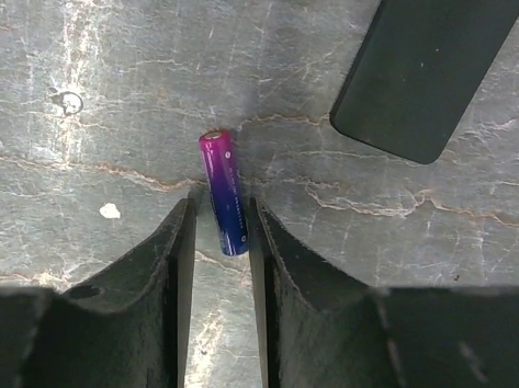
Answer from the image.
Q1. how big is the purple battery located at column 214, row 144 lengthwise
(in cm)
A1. Approximately 4.4 cm.

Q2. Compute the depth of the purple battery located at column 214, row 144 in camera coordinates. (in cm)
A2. Looks like 13.7 cm.

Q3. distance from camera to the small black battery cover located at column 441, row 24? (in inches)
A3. Approximately 4.9 in.

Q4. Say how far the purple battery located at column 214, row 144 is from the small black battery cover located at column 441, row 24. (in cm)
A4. About 7.6 cm.

